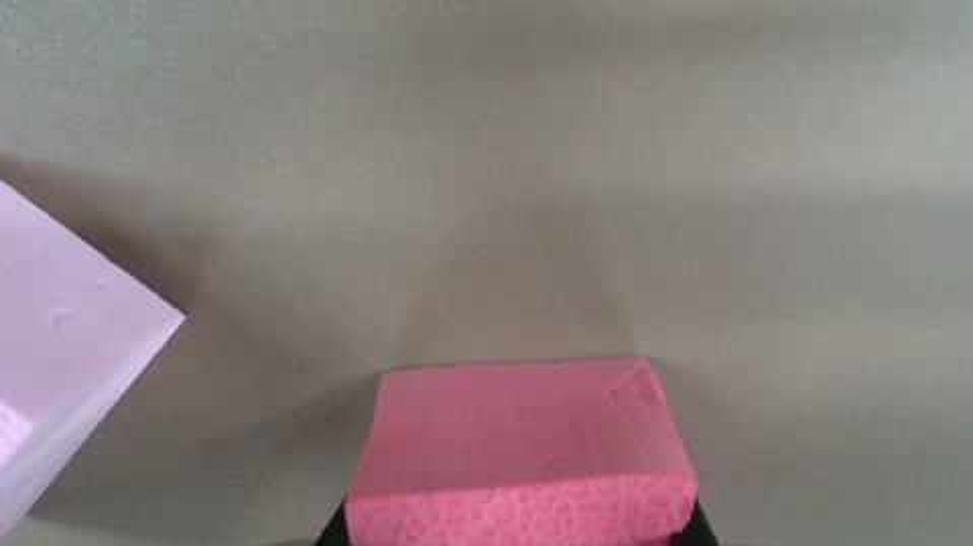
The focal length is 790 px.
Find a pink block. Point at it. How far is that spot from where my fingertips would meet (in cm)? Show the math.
Where the fingertips would meet: pixel (525, 533), depth ≈ 16.4 cm
Pink block: pixel (521, 496), depth ≈ 12.5 cm
Ahead = object depth - fingertip depth = 12.5 - 16.4 = -3.9 cm
Right of the fingertips ≈ 0.2 cm
Down from the fingertips ≈ -2.1 cm
Straight-line distance = √(ahead² + right² + down²) = √((-3.9)² + 0.2² + (-2.1)²) = 4.4 cm
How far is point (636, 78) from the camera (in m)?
0.17
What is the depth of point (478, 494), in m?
0.12
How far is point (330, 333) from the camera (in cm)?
17.1
